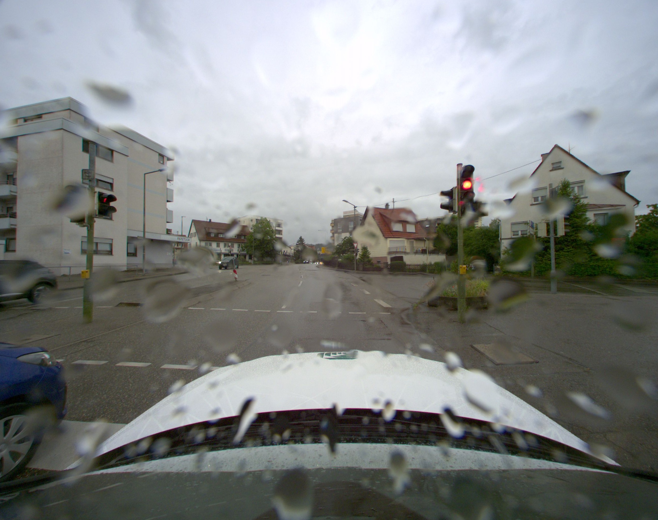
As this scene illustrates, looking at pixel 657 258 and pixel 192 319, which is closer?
pixel 192 319

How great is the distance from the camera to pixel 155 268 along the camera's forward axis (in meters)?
29.0

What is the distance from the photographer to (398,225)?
34281mm

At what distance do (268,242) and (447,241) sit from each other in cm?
5448

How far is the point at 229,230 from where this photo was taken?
77490 mm

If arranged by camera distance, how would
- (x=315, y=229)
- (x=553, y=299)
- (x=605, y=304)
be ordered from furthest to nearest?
1. (x=315, y=229)
2. (x=553, y=299)
3. (x=605, y=304)

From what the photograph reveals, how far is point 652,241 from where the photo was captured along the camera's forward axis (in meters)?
16.0

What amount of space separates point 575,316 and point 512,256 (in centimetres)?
1797

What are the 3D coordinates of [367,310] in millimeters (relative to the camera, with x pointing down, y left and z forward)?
(1544, -1015, 7424)

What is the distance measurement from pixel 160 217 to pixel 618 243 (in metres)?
43.4

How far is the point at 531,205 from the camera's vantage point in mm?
22073

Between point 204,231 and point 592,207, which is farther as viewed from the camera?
point 204,231

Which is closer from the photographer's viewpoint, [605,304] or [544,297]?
[605,304]

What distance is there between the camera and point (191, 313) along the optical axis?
6.85m

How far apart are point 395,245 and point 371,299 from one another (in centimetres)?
2494

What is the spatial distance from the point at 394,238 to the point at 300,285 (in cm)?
2160

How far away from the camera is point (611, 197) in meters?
18.9

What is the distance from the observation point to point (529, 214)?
72.8 feet

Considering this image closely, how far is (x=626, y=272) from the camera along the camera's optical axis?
16311 mm

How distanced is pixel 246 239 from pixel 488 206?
73.4 meters

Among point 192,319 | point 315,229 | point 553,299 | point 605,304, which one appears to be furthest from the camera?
point 315,229

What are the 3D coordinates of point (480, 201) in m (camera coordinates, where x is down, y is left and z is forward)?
(-1.22, -3.18, 5.34)

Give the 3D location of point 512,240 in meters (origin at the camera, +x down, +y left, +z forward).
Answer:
(-1.64, -16.74, 23.00)
